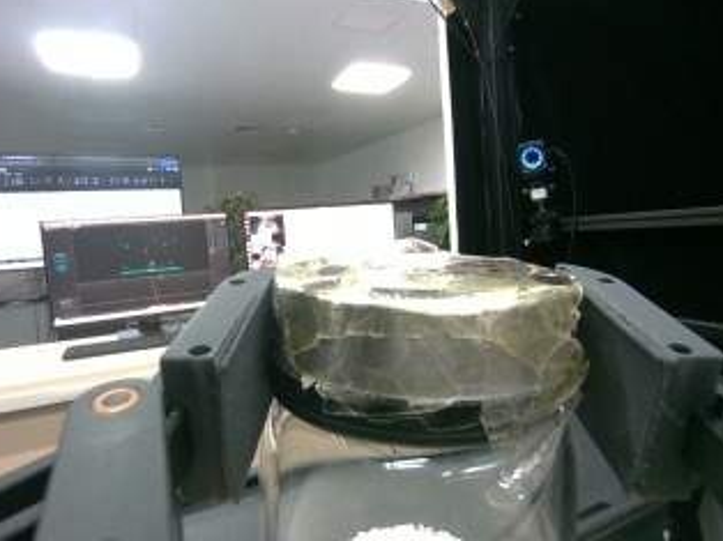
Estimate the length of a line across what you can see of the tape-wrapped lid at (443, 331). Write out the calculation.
True span ≈ 4.8 cm
Edge pixels: (282, 331), (572, 331)
Span in pixels = 572 − 282 = 290 px
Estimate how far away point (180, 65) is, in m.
3.654
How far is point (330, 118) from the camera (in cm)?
506.5
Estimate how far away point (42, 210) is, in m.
3.428
